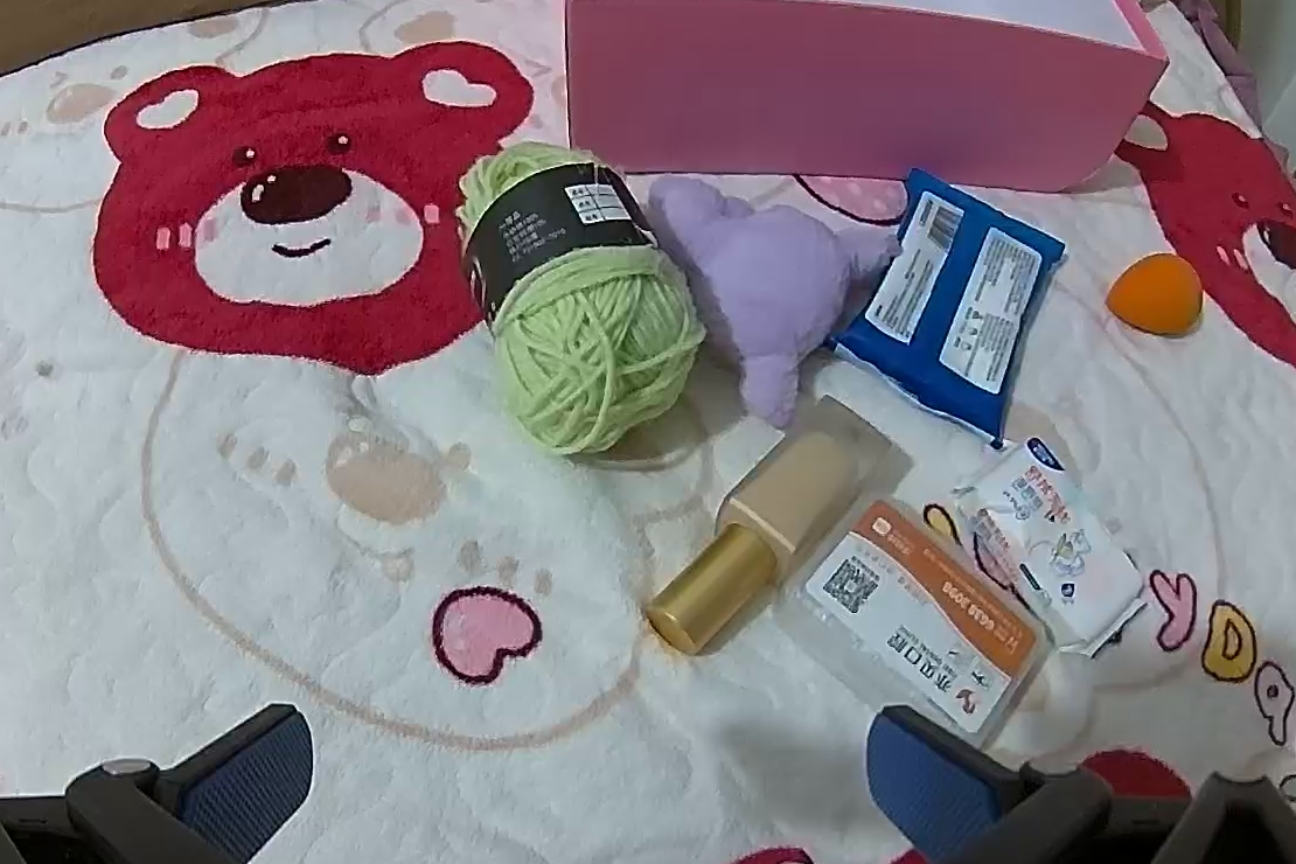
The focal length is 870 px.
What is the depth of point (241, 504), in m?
0.32
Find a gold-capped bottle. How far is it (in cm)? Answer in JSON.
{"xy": [759, 538], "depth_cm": 30.1}
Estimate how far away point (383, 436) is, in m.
0.34
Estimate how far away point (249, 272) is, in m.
0.37
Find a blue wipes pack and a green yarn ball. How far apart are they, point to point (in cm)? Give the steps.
Blue wipes pack: at (957, 299), depth: about 35.1 cm
Green yarn ball: at (584, 305), depth: about 28.4 cm
Offset in the image plane: about 16.6 cm
Depth offset = 35.1 - 28.4 = 6.7 cm
Total distance = sqrt(offset in the image plane^2 + depth offset^2) = sqrt(16.6^2 + 6.7^2) = 17.9 cm
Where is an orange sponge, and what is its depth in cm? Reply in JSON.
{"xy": [1156, 290], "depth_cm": 34.4}
